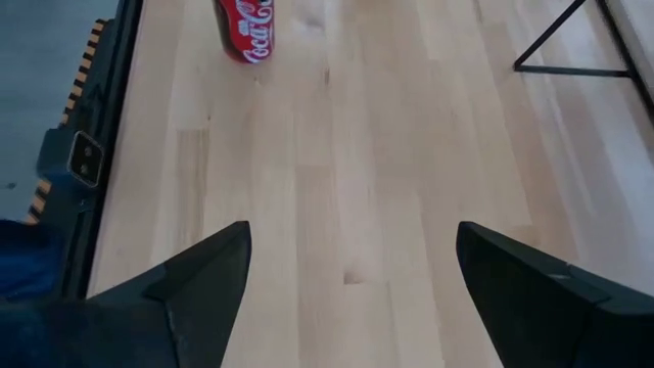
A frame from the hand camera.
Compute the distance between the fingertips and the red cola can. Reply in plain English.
Distance is 30.9 cm.
